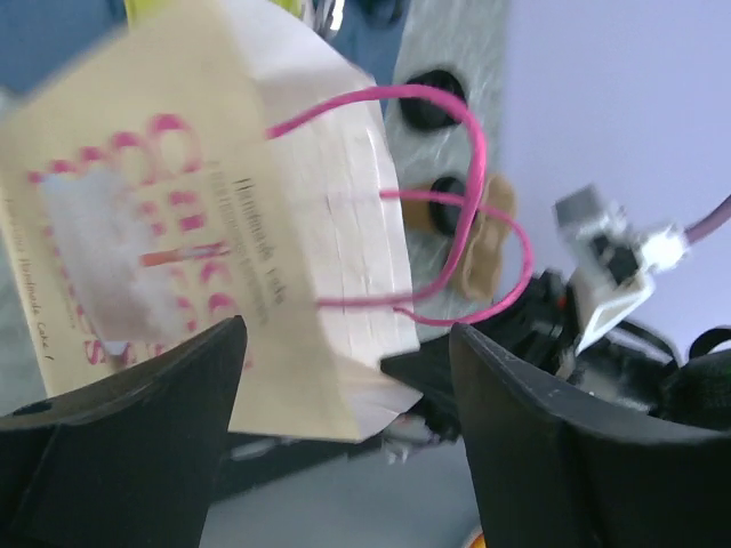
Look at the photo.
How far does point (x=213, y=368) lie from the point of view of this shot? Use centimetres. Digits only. 11.8
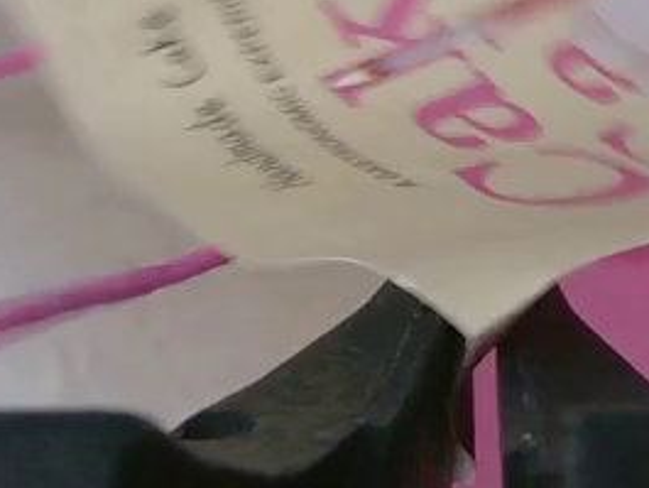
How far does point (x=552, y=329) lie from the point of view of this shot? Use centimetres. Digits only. 10.0
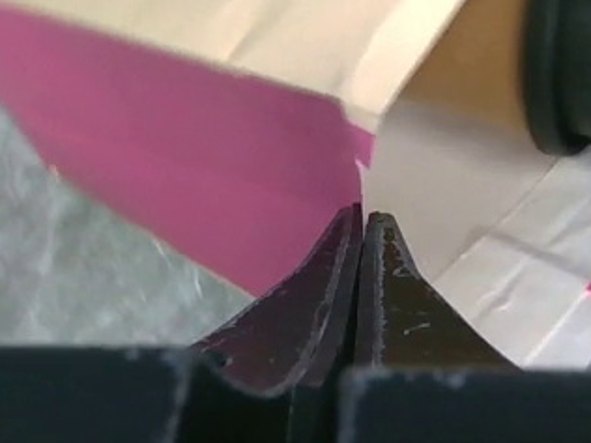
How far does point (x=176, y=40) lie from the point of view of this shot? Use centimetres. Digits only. 15.6
